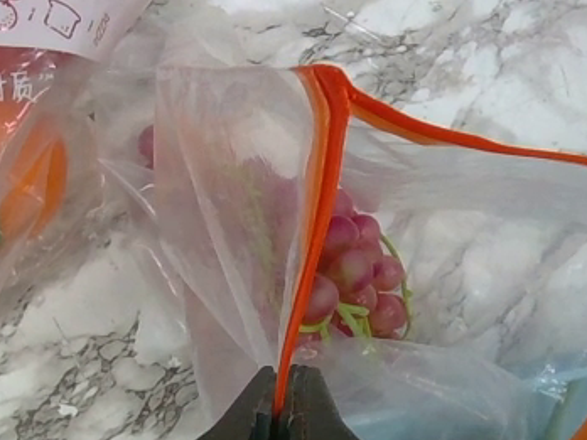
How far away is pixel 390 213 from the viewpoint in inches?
15.06

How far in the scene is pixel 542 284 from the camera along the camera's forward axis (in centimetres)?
41.5

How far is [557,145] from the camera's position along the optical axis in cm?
43.1

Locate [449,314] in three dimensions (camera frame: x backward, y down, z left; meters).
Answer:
(-0.391, 0.057, -0.094)

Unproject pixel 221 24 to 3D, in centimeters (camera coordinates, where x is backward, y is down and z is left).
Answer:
(-36.3, -10.1, 3.7)

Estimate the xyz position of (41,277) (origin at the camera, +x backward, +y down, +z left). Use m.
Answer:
(-0.319, 0.028, 0.120)

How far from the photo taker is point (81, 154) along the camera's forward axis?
1.085ft

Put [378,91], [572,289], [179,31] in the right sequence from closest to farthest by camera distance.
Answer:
[179,31]
[378,91]
[572,289]

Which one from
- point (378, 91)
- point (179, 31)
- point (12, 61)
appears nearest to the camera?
point (12, 61)

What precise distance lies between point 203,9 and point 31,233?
15.1 centimetres

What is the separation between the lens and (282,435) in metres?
0.102

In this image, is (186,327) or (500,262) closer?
(186,327)

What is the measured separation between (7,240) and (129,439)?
123 millimetres

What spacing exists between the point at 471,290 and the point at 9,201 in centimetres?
26.5

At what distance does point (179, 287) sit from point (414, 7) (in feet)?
0.706

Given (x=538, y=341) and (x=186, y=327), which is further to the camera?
(x=538, y=341)

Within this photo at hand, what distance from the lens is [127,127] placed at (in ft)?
1.116

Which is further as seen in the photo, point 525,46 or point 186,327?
point 525,46

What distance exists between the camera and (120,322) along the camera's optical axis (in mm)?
329

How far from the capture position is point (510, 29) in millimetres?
426

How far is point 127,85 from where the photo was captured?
34.3cm

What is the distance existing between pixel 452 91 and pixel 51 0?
258mm

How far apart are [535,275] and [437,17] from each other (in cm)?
17.0
